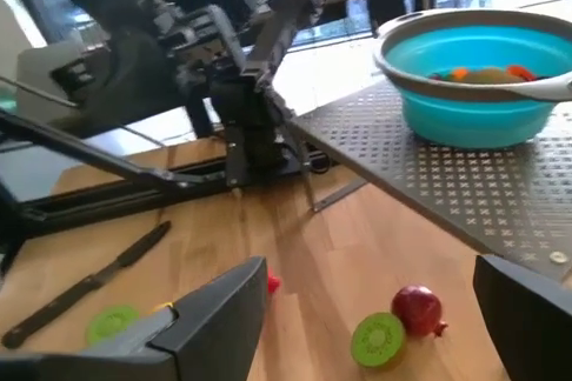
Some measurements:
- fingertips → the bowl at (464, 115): 23.2 centimeters
